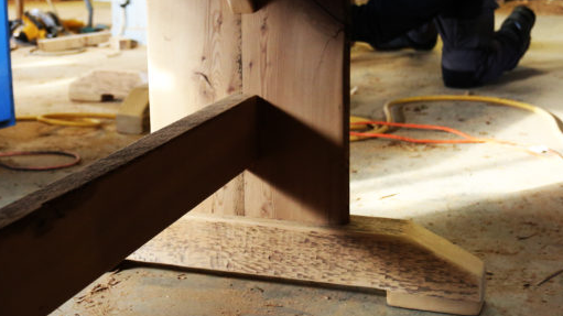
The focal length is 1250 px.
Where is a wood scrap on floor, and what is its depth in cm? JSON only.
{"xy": [106, 86], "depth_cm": 386.4}
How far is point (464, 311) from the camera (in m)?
2.229
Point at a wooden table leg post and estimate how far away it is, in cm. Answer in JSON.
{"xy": [289, 111], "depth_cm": 234.9}
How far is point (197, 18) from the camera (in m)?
2.373
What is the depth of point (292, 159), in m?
2.365
